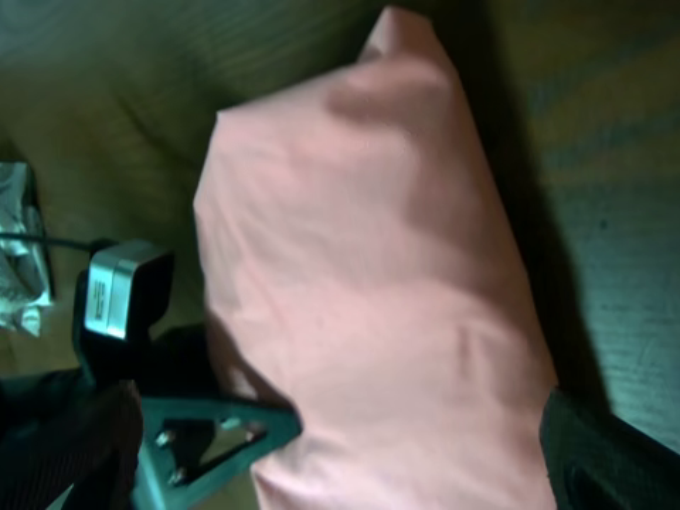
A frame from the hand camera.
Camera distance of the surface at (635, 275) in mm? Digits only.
146
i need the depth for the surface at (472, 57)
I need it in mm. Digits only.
166
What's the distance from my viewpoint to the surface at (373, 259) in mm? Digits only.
162
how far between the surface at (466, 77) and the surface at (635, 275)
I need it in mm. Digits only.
90
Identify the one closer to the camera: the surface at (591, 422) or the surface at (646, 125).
surface at (591, 422)
